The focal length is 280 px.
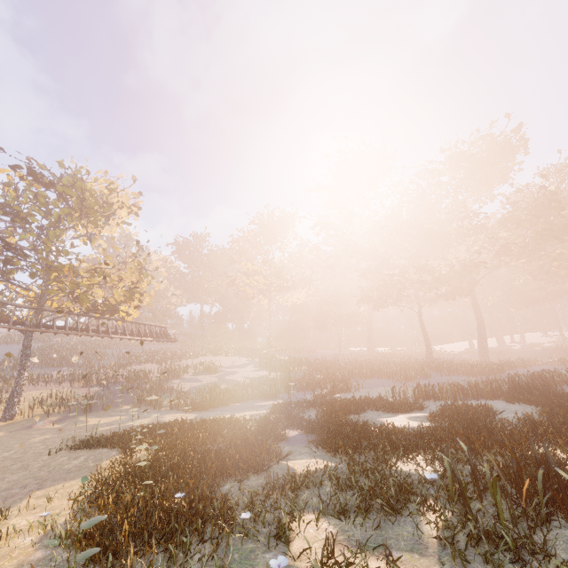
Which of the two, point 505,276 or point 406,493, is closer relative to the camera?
point 406,493

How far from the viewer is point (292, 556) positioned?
170 inches

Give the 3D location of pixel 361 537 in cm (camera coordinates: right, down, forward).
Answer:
(131, 427, 478)

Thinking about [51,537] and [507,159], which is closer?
[51,537]

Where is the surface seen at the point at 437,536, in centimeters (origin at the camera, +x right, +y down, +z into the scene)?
(242, 396, 446)

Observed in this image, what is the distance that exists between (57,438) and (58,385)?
18.4 meters

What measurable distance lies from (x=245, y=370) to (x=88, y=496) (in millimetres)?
29859

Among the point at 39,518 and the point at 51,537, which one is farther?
the point at 39,518

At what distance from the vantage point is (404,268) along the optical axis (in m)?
42.0

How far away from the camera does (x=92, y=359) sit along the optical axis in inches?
1671

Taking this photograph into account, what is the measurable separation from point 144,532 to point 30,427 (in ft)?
66.7

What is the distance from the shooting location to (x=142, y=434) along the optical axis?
42.7 ft

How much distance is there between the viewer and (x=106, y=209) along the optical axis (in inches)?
1000

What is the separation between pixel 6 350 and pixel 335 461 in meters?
59.5

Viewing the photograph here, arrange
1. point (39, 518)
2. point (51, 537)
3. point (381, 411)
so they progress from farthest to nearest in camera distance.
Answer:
1. point (381, 411)
2. point (39, 518)
3. point (51, 537)

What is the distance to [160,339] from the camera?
32.2 m

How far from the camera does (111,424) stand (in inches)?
696

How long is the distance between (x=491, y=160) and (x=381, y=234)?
66.0 feet

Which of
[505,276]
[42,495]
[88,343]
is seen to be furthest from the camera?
[505,276]

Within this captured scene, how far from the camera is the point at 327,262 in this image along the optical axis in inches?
1908

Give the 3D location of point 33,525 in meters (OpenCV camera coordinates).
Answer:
(-5.49, 5.29, 6.21)

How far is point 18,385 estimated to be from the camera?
68.4 feet

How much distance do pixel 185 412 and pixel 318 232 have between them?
34.5m
